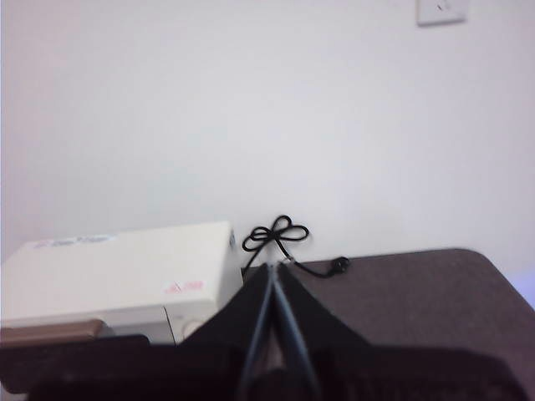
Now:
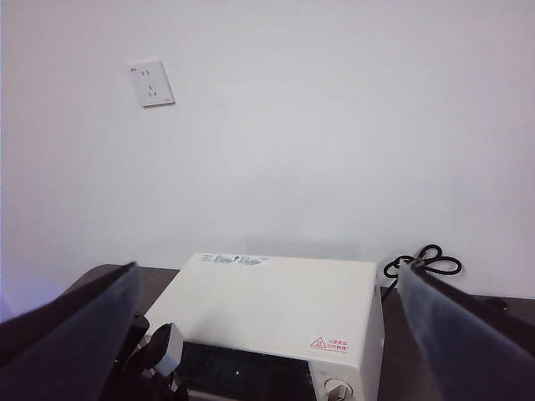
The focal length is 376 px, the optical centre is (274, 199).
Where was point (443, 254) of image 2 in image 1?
[293, 223]
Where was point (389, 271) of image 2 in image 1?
[247, 245]
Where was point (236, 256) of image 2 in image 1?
[79, 238]
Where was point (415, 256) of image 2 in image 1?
[269, 227]
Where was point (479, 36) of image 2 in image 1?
[296, 16]
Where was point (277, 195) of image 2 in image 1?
[127, 179]
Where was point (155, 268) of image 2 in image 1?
out of view
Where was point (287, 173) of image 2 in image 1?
[136, 154]
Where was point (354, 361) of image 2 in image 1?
[210, 294]
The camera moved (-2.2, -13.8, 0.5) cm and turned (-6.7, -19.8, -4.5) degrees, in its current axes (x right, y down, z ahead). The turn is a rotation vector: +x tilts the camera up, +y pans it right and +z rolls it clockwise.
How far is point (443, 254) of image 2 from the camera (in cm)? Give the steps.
Same point in image 1: (293, 223)
Lens distortion: small
Corrected for the turn = (293, 223) rotated by (6.7, 19.8, 4.5) degrees = (431, 186)
Parallax in y = 186 - 254 = -68 px
Pixels from centre = 186 - 199 = -13 px
Depth = (focal length × move down - pixels from centre × move ahead) / parallax = (376 × (-13.8) - (-13) × 0.5) / (-68) = (-5188.8 - (-6.5)) / (-68) = -5182.3 / (-68) = 76.2 cm
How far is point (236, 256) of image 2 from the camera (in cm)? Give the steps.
Same point in image 1: (79, 238)
Lens distortion: small
Corrected for the turn = (79, 238) rotated by (6.7, 19.8, 4.5) degrees = (224, 183)
Parallax in y = 183 - 256 = -73 px
Pixels from centre = 183 - 199 = -16 px
Depth = (focal length × move down - pixels from centre × move ahead) / parallax = (376 × (-13.8) - (-16) × 0.5) / (-73) = (-5188.8 - (-8)) / (-73) = -5180.8 / (-73) = 71.0 cm
